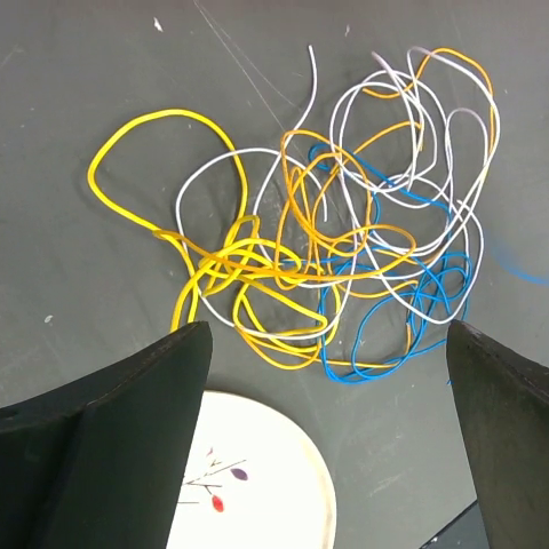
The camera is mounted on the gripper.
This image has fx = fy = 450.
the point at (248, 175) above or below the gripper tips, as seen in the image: Above
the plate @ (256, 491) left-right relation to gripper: Left
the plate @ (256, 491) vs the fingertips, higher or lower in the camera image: Lower
